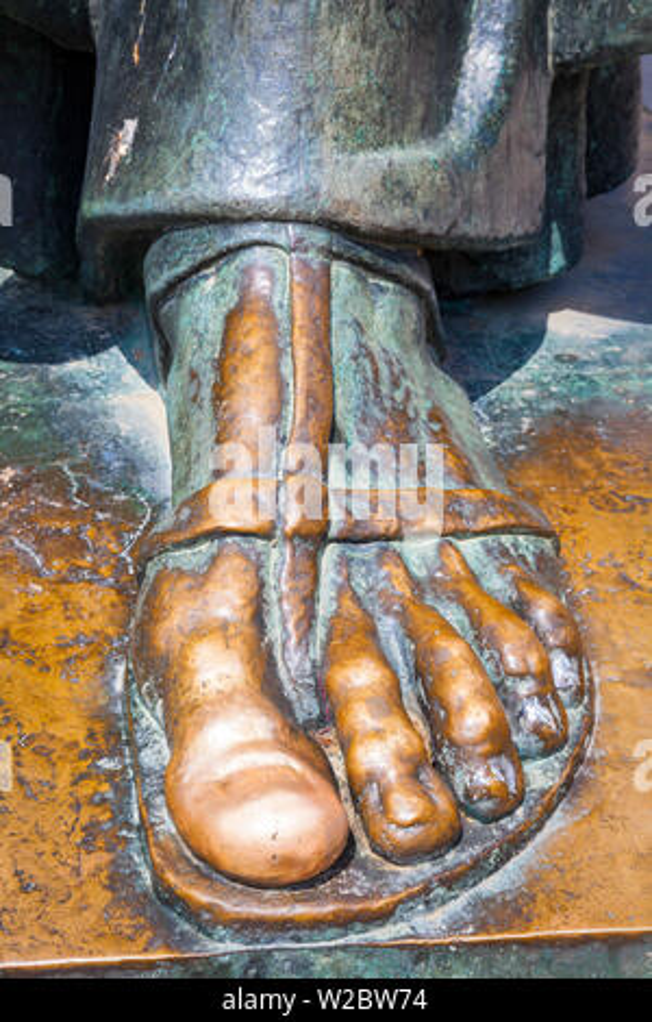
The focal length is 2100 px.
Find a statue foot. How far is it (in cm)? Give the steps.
Position in the image: (335, 590)
Edge pixels: (290, 231), (374, 916)
Span in the image = √((374 − 290)² + (916 − 231)²) = 690 px
Actual span ≈ 80.0 cm
Depth = focal length × actual span / span in the image = 2100 × 80.0 / 690 = 243.5 cm
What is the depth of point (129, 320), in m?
3.160
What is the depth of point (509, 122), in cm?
285.8
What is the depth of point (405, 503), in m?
2.535
